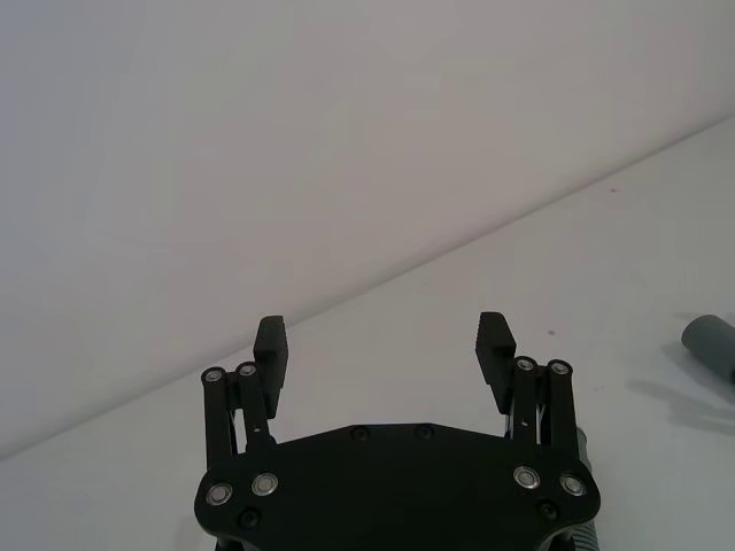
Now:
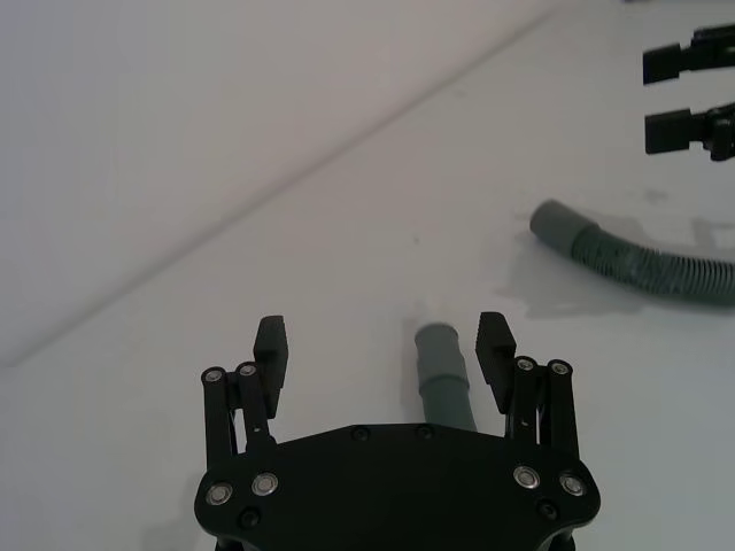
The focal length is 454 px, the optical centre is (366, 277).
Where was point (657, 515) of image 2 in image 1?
out of view
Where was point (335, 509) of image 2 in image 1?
on the gripper
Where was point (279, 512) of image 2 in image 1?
on the gripper
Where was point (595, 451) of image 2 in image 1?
out of view
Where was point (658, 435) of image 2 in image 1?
out of view
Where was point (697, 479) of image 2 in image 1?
out of view
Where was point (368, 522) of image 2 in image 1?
on the gripper
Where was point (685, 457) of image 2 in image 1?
out of view
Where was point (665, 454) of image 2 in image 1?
out of view
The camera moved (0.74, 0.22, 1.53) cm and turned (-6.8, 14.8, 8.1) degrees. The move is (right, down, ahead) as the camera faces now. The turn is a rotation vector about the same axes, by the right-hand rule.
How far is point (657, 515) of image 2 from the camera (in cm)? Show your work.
Same point in image 1: out of view, so can't triangulate
Estimated depth ≈ 19.6 cm
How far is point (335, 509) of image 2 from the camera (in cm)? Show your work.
Same point in image 1: it moves with the camera, so can't triangulate
Estimated depth ≈ 8.9 cm
